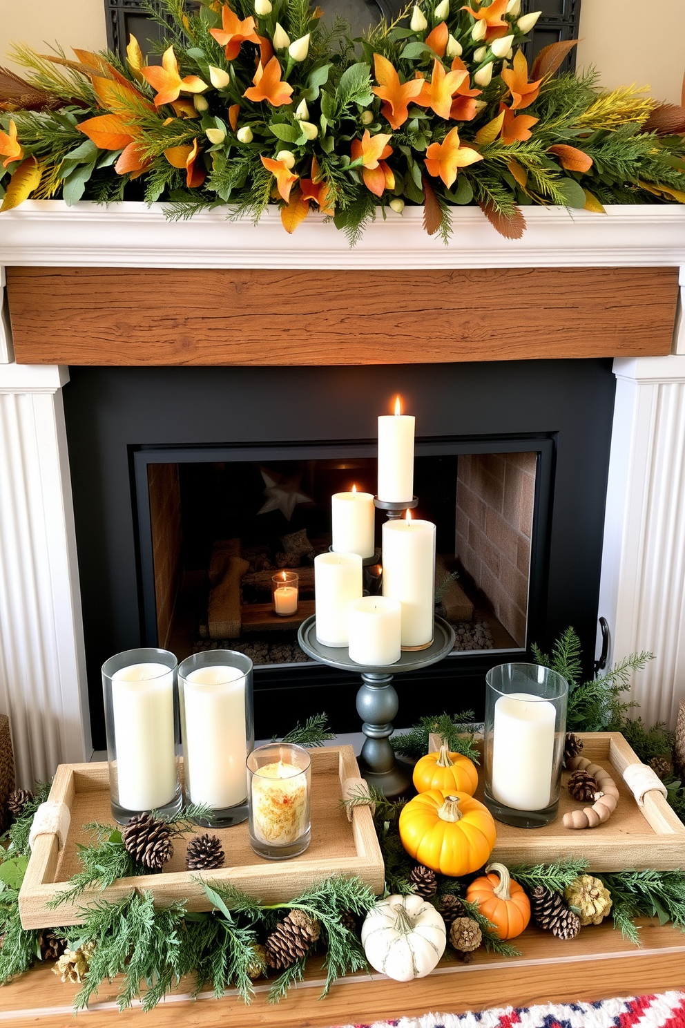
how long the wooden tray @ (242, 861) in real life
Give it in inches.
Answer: Roughly 16.7 in.
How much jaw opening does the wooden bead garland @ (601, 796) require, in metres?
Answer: Somewhere near 0.084 m.
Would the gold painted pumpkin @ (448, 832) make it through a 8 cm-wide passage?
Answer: No.
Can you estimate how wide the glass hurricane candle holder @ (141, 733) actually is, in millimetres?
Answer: Looks like 86 mm.
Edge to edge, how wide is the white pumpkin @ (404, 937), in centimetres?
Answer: 10.1 cm
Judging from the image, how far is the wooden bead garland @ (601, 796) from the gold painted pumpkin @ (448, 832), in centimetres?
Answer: Approximately 24.6 cm.
